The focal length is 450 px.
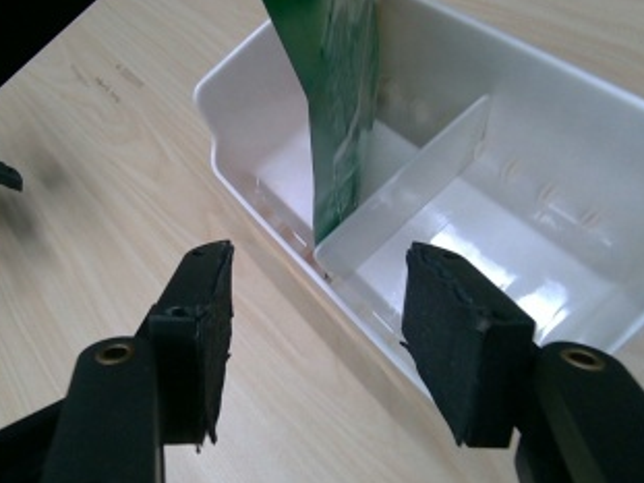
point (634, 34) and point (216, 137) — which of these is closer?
point (216, 137)

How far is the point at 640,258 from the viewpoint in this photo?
0.794ft

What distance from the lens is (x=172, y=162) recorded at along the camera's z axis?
36.1 cm

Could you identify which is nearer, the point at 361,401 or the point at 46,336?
the point at 361,401

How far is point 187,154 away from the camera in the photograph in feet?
1.185

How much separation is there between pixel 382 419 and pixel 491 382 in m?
0.196

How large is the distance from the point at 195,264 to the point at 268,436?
207 millimetres

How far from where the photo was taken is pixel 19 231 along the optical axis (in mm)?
374

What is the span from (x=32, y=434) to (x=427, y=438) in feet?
0.741

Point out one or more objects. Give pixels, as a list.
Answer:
- packet [340, 108]

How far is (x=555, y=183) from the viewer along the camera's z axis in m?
0.266

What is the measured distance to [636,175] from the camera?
219mm

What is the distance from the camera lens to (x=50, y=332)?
32.5cm

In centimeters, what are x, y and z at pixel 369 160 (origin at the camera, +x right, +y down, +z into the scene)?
(3.2, -5.6, 31.7)

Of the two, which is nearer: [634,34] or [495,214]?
[495,214]

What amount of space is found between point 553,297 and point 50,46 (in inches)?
21.12

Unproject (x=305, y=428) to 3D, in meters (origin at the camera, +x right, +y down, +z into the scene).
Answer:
(-0.010, 0.108, 0.261)

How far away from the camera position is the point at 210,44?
40.7cm
